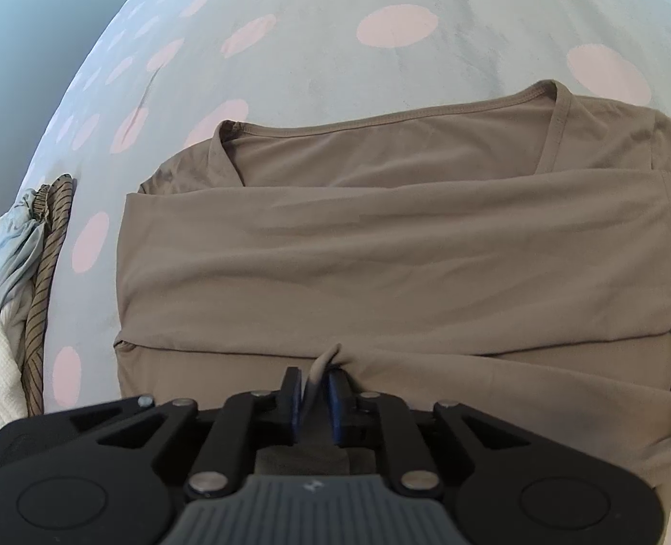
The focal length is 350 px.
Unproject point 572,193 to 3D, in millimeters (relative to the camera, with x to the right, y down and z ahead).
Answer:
(130, -45, 163)

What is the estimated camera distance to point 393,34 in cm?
25.5

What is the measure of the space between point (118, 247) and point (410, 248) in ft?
0.81

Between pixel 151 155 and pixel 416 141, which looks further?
pixel 151 155

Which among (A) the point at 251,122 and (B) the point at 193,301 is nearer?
(B) the point at 193,301

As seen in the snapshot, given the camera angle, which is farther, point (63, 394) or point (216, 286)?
point (63, 394)

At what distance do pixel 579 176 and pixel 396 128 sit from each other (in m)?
0.12

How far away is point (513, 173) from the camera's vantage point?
183 mm

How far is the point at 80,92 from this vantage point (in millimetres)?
594

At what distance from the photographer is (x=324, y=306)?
0.20m

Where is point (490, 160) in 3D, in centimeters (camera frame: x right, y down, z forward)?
(9.1, -6.6, 19.0)

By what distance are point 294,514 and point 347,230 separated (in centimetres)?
17.4

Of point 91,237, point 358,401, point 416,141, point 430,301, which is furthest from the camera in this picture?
point 91,237

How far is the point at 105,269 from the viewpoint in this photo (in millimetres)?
302

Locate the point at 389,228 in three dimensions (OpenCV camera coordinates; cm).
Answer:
(3.0, -2.5, 19.8)

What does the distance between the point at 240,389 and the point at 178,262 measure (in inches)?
4.11

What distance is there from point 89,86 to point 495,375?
0.86m

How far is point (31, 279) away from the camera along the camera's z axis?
350mm

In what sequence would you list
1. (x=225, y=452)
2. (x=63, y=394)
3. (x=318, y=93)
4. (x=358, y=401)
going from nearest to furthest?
(x=225, y=452)
(x=358, y=401)
(x=318, y=93)
(x=63, y=394)

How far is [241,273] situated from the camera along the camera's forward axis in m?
0.22

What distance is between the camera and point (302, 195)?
22.6cm

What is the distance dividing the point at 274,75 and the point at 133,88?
29.5 cm

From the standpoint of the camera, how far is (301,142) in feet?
0.80
